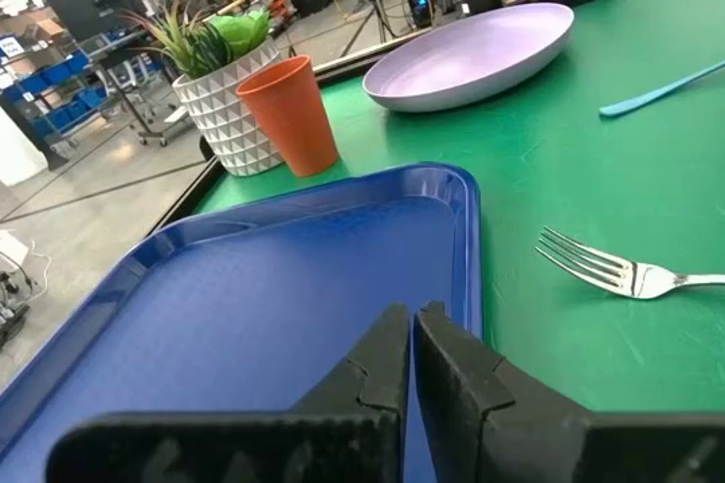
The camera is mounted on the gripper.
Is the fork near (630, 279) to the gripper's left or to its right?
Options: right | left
right
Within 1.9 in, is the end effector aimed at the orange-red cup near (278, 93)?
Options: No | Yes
No
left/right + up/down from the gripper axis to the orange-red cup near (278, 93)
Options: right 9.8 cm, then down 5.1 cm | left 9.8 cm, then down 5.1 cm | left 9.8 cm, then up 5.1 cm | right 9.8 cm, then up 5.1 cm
left 9.8 cm, then up 5.1 cm
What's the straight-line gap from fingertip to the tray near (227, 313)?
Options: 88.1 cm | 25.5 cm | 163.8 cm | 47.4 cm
25.5 cm
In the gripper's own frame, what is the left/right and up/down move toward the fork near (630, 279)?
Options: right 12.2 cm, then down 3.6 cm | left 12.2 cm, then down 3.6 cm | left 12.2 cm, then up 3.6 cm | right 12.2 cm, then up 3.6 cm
right 12.2 cm, then down 3.6 cm
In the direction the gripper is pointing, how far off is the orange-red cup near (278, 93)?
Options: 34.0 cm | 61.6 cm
34.0 cm
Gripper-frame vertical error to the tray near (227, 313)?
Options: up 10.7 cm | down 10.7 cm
down 10.7 cm
